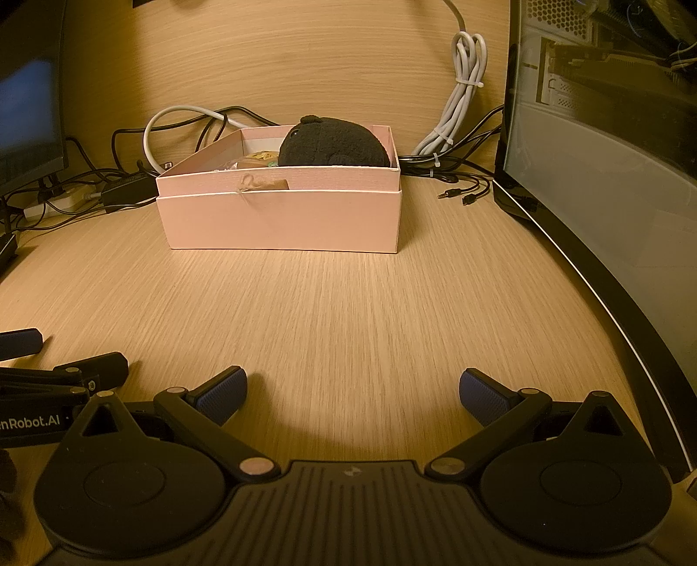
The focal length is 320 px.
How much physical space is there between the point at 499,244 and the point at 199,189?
0.250m

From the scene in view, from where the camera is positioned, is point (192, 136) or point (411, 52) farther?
point (192, 136)

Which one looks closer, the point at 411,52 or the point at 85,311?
the point at 85,311

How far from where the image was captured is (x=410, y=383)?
152 millimetres

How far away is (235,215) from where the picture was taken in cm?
22.8

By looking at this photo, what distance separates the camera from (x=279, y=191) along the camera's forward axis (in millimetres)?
214

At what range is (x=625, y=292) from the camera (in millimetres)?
145

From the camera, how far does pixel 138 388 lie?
143 millimetres

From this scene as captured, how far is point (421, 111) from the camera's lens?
1.188ft

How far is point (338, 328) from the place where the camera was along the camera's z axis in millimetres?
182

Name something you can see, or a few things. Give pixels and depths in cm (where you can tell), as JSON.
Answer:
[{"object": "black plush toy", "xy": [333, 144], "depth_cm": 21.5}, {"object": "string", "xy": [248, 186]}]

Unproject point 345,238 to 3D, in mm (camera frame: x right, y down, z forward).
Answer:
(-5, -40, 236)

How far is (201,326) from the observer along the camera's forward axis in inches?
7.12

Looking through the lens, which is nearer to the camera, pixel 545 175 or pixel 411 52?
pixel 545 175

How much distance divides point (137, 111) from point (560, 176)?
53.3cm

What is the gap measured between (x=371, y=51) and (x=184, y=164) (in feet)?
0.853

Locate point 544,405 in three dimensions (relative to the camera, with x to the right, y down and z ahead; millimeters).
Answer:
(54, 31, 75)

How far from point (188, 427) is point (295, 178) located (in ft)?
0.597
